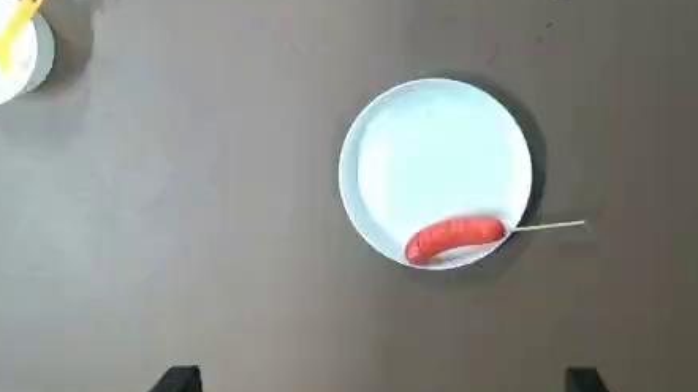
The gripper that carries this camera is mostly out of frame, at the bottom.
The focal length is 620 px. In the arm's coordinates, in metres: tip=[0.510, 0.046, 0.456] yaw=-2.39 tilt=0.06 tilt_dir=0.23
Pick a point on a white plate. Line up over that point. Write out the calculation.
White plate: pixel (436, 149)
Where the gripper would land: (438, 175)
Gap right in the picture ≈ -0.002 m
Gap up in the picture ≈ 0.027 m
Picture right, in the arm's axes = (cos(yaw), sin(yaw)) = (cos(-2.39), sin(-2.39)) = (-0.731, -0.683)
Picture up, in the arm's axes = (-sin(yaw), cos(yaw)) = (0.683, -0.731)
Move = gap right · picture right + gap up · picture up = -0.002 · (-0.731, -0.683) + 0.027 · (0.683, -0.731) = (0.020, -0.018) m
Target = tip + move = (0.510, 0.046) + (0.020, -0.018) = (0.530, 0.028) m
Distance to move = √(0.020² + (-0.018)²) = 0.027 m
Lined up to begin with (within 0.02 m)? 0.027 ≥ 0.02, so no
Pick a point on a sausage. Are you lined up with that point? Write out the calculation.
Sausage: pixel (477, 228)
Where the gripper would land: (438, 175)
Gap right in the picture ≈ 0.037 m
Gap up in the picture ≈ -0.047 m
Picture right, in the arm's axes = (cos(yaw), sin(yaw)) = (cos(-2.39), sin(-2.39)) = (-0.731, -0.683)
Picture up, in the arm's axes = (-sin(yaw), cos(yaw)) = (0.683, -0.731)
Move = gap right · picture right + gap up · picture up = 0.037 · (-0.731, -0.683) + (-0.047) · (0.683, -0.731) = (-0.059, 0.009) m
Target = tip + move = (0.510, 0.046) + (-0.059, 0.009) = (0.451, 0.055) m
Distance to move = √((-0.059)² + 0.009²) = 0.060 m
Lined up (within 0.02 m)? 0.060 ≥ 0.02, so no
